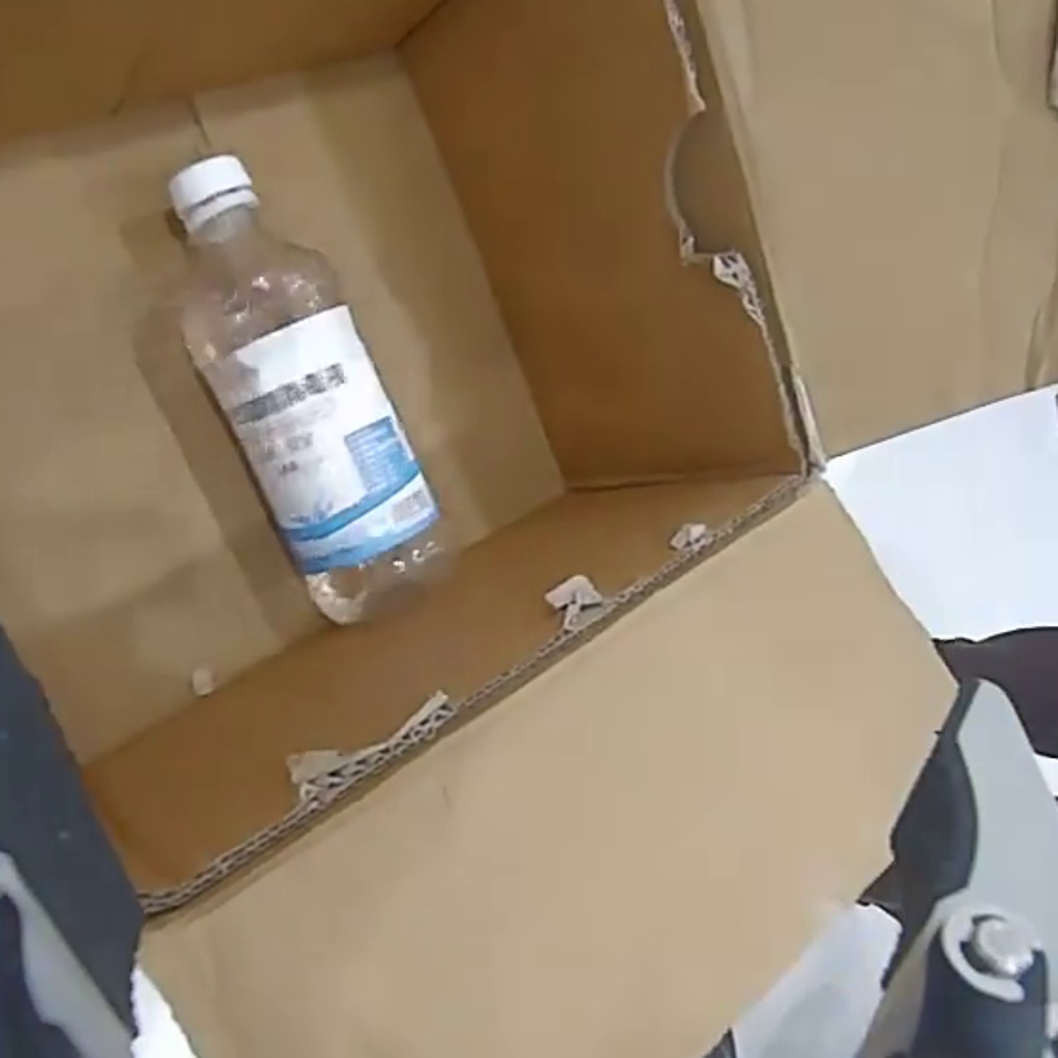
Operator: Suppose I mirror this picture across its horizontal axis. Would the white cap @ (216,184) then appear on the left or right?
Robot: left
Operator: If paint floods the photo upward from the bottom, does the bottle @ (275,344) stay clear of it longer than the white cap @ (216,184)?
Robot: no
